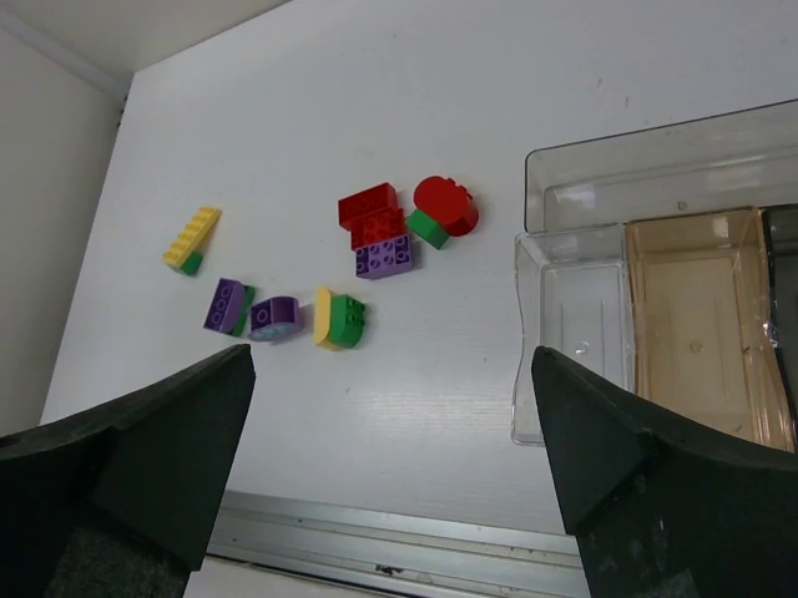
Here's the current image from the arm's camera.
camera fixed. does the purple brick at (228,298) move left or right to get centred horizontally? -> Right.
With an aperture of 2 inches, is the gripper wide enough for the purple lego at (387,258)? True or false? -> True.
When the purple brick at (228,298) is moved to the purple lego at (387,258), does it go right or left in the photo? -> Right.
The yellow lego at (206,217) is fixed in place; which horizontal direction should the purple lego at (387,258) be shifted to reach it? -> Left.
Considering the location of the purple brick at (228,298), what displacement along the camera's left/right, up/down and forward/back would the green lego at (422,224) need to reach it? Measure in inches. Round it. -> 9 inches left / 3 inches down / 4 inches forward.
